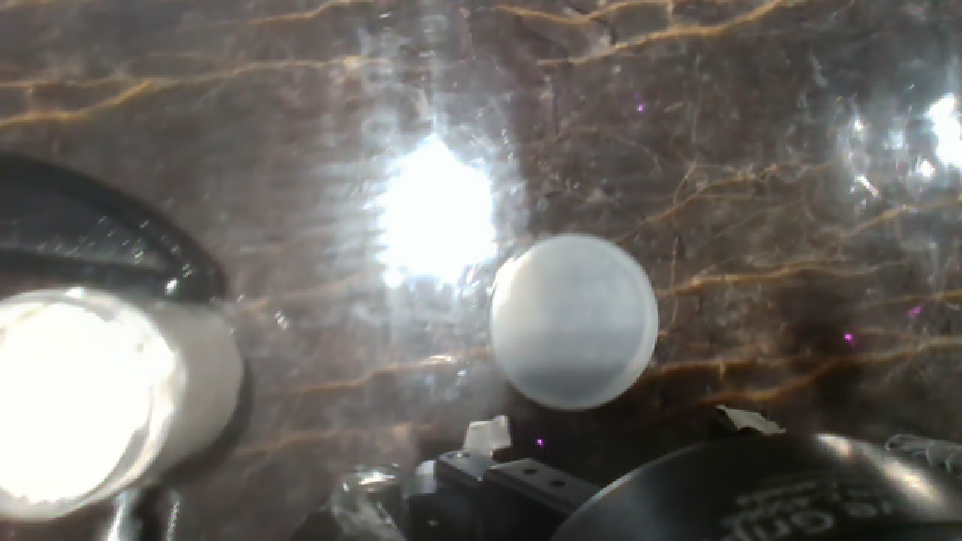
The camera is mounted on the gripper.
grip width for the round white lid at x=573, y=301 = 6.3 cm
